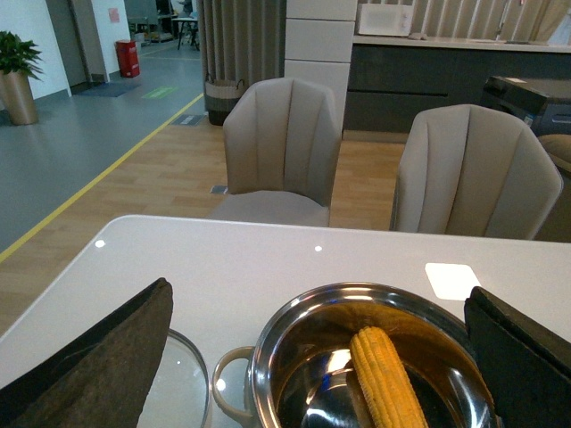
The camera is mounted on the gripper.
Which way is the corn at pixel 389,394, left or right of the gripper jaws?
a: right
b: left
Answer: a
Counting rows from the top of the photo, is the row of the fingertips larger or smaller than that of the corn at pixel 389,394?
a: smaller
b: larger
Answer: a
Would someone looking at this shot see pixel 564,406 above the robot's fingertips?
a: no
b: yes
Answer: a
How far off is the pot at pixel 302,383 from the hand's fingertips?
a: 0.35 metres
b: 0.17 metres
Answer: a
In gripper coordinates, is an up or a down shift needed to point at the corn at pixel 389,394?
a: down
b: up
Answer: a
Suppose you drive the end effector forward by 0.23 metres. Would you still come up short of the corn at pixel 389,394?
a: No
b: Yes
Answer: a
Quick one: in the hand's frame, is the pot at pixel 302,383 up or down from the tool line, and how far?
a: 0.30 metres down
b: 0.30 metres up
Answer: a
